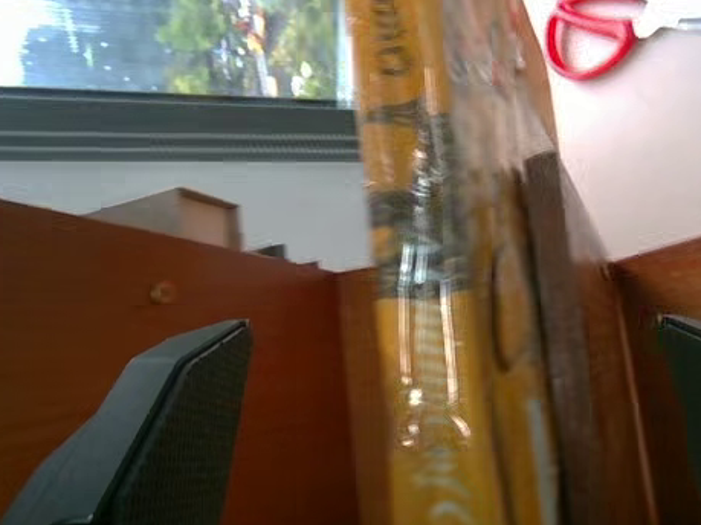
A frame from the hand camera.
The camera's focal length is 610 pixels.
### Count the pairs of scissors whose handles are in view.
There is one pair of scissors in view.

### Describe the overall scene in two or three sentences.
A close-up, blurry view shows a shiny yellow package with dark markings standing among reddish-brown wooden panels. Dark gripper fingers reach in from the left and right edges. Behind them are a pale surface, a window with greenery outside, and a pair of red-handled scissors at the top right.

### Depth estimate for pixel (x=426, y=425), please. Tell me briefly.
The depth is 3.3 inches.

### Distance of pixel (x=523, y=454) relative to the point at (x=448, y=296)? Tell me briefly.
1.1 inches or so.

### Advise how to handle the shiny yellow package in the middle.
Grip it gently by its sides so that the glossy wrapping isn't crushed or torn.

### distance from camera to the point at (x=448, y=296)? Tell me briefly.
About 3.4 inches.

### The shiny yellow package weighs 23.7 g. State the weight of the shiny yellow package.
23.7 g

